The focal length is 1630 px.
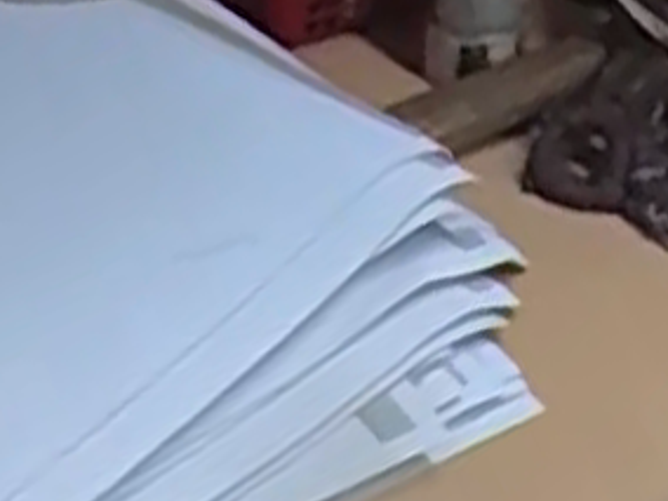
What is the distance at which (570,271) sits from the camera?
0.617 metres

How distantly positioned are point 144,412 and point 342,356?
7.5 centimetres

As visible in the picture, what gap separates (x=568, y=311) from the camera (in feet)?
1.968

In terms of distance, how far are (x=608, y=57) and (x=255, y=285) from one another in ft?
0.760

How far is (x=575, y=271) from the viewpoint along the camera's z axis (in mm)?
617

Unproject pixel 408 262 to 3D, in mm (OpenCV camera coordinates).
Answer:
(26, 4, 565)

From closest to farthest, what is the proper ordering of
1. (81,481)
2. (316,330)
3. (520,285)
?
1. (81,481)
2. (316,330)
3. (520,285)

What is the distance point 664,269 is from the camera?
24.59 inches

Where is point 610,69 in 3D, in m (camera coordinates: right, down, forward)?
(0.116, -0.076, 0.682)

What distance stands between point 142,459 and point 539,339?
0.164 metres

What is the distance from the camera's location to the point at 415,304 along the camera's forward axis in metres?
0.561

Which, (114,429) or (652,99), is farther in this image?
(652,99)

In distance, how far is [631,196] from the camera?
0.636m

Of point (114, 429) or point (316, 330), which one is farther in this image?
point (316, 330)

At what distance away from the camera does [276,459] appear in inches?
20.19

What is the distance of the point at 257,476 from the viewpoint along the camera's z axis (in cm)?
50.8

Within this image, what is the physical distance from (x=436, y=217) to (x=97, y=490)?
0.167 meters

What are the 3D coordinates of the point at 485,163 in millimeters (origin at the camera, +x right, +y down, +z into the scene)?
(61, -35, 656)

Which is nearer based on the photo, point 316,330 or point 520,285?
point 316,330

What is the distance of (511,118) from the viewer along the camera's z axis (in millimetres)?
671

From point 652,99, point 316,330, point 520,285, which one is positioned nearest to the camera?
point 316,330

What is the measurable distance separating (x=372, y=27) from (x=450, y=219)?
0.188 meters

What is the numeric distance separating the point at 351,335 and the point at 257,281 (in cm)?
3.9
